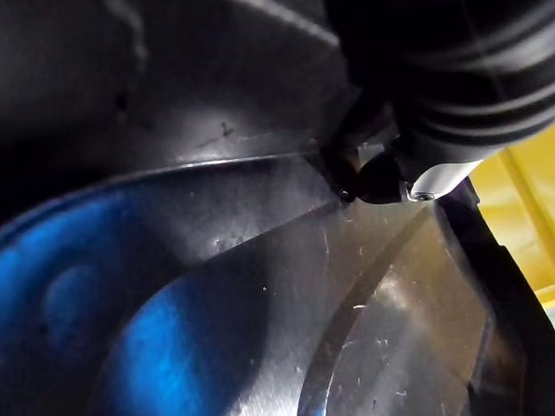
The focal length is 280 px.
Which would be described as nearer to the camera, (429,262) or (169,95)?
(169,95)

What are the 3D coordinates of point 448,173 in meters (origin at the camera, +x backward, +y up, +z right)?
(-0.118, 0.015, 0.073)

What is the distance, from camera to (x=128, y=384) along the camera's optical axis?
6.5cm

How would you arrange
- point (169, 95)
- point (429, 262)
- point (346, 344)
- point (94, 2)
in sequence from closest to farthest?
point (94, 2), point (169, 95), point (346, 344), point (429, 262)

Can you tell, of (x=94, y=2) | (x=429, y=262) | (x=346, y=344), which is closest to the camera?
(x=94, y=2)

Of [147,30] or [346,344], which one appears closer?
[147,30]

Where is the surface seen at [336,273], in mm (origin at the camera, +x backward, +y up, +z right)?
(-112, -27, 24)

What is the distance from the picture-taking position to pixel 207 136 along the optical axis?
0.087 metres

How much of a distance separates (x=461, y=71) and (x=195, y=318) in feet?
0.315

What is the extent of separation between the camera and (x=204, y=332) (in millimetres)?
89

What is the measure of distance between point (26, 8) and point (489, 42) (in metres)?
0.081

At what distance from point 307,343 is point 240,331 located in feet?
0.077

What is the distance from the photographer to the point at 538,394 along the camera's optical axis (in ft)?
0.556

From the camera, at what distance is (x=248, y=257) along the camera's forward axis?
0.315 feet

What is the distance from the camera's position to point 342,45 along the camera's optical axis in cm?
7.3

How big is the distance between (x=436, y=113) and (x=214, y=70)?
6.2 cm

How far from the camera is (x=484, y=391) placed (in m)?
0.160

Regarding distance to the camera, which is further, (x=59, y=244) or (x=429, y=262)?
(x=429, y=262)

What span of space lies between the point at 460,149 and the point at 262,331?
94mm

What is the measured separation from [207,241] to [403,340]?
116mm

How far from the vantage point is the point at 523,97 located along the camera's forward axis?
0.204ft

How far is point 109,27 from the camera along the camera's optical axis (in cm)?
5.1

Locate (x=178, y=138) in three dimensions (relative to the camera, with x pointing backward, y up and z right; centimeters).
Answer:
(-8.1, 1.9, -2.8)
